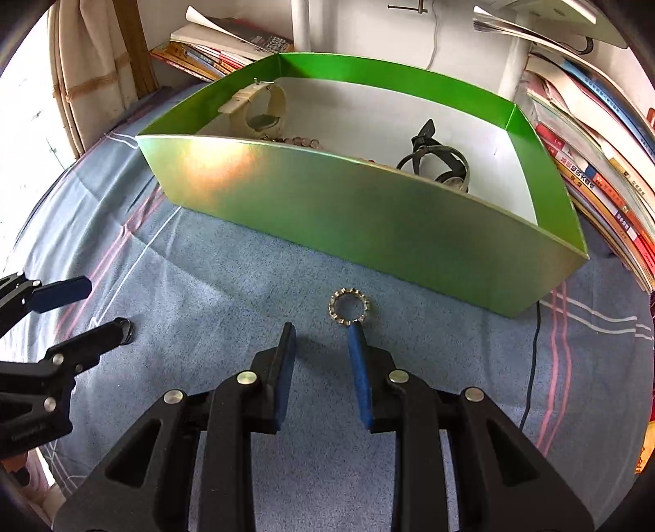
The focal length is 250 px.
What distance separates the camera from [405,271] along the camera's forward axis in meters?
0.135

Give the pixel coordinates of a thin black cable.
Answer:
(534, 360)

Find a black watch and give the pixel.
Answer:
(442,162)

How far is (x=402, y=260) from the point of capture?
0.128m

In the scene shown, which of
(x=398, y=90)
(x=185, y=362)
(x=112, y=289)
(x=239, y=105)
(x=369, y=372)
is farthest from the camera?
(x=398, y=90)

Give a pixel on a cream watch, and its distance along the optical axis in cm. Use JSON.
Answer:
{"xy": [262, 107], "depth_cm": 21.1}

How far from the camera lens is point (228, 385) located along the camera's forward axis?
0.070 meters

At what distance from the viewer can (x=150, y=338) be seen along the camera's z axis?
125 mm

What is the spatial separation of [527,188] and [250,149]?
7.56 inches

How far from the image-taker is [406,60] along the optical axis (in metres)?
0.320

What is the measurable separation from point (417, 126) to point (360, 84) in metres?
0.079

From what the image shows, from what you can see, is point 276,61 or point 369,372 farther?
point 276,61

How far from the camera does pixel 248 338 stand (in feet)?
0.423

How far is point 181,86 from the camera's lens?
0.382m

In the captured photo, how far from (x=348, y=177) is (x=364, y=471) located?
5.34 inches

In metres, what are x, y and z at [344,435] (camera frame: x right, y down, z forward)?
(0.010, 0.082, 0.102)

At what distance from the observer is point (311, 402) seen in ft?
0.366

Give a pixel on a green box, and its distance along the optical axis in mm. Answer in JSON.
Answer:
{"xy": [368, 213], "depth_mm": 109}

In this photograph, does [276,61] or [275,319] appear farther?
[276,61]

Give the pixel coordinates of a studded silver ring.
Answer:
[348, 307]

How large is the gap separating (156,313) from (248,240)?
8.0 cm

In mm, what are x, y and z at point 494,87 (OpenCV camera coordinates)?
(294, -308, 275)
